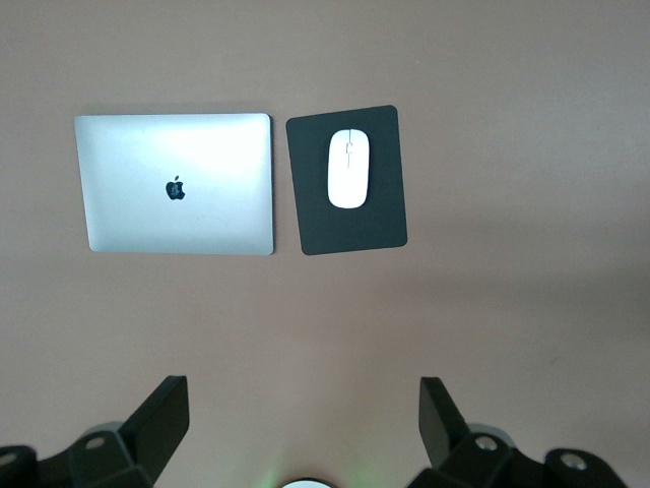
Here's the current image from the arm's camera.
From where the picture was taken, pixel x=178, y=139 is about 59 cm away.
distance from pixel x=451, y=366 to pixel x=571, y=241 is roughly 27 cm
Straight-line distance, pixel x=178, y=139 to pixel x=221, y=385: 41 cm.
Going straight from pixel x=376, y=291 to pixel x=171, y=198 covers 35 cm.
